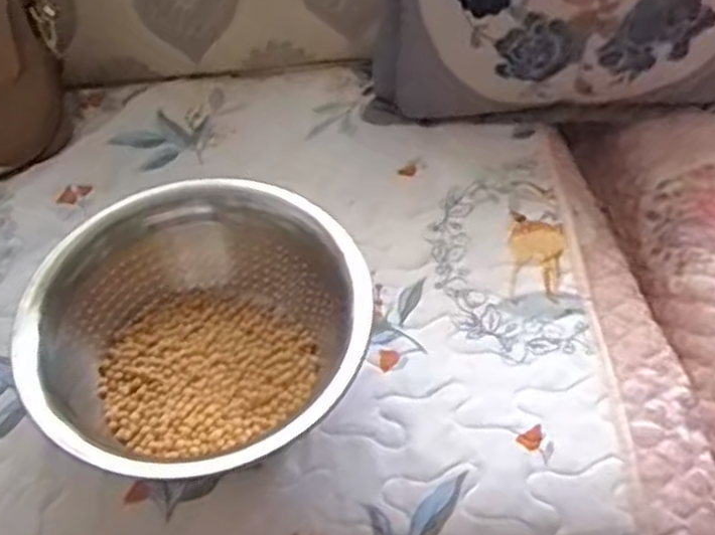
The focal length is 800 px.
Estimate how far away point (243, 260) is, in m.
0.539
